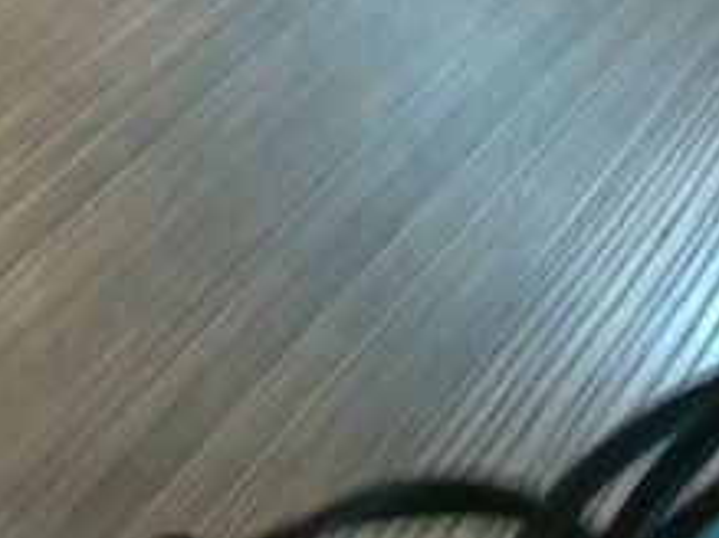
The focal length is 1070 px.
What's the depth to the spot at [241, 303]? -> 280 millimetres.
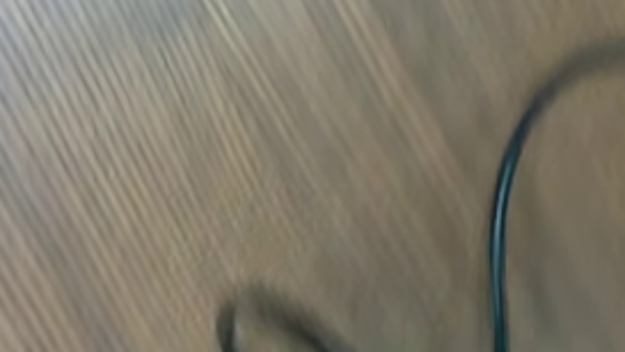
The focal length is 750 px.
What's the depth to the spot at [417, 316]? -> 179 millimetres.
